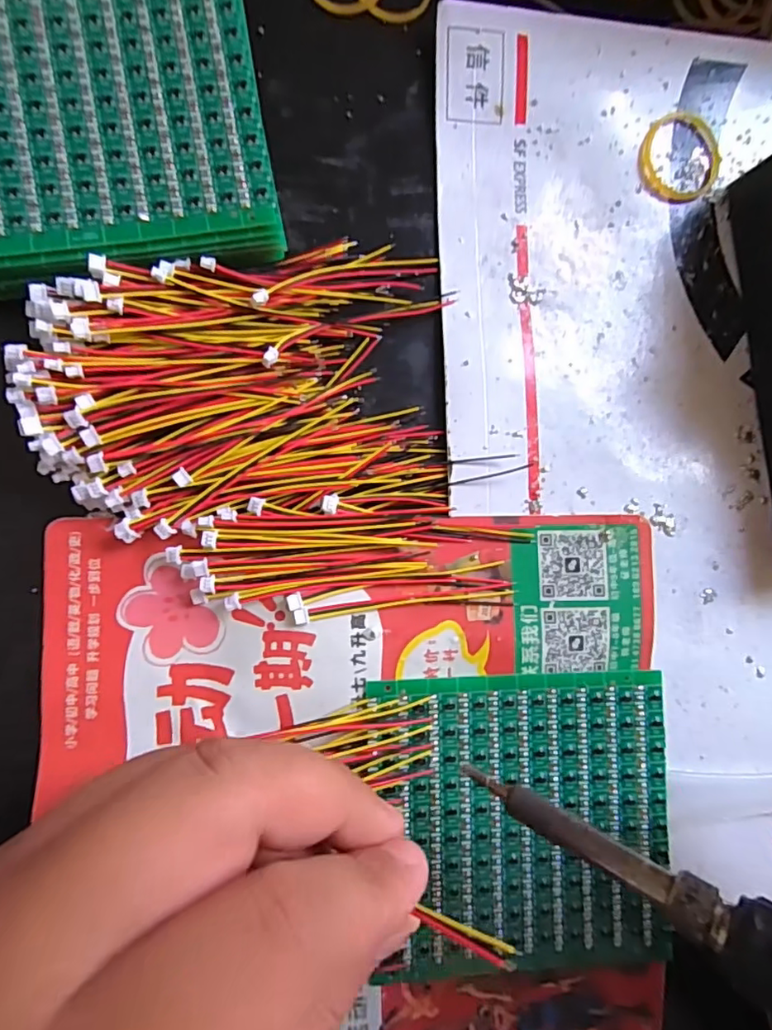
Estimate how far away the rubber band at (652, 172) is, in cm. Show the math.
Edges: (679, 112), (679, 204)
True size ≈ 3.5 cm
Apparent size = 204 - 112 = 92 px
Focal length ≈ 550 px
Depth = focal length · true size / apparent size = 550 · 3.5 / 92 = 20.9 cm
